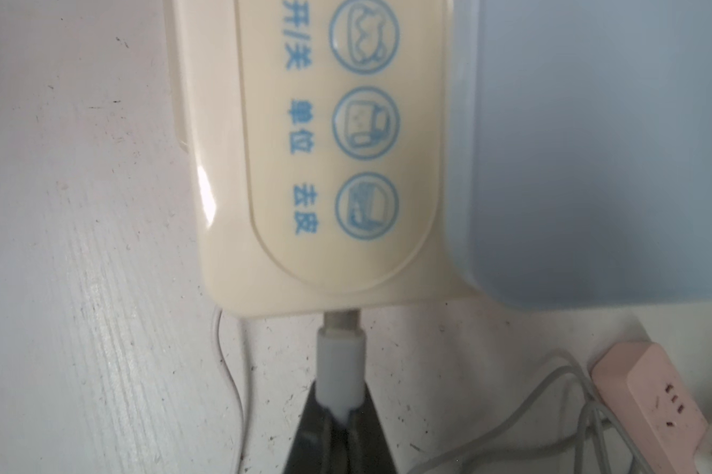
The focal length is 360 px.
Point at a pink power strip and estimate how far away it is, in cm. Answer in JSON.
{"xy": [635, 374], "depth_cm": 22.5}
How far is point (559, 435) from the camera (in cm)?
23.6
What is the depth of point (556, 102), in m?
0.062
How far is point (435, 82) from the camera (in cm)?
6.5
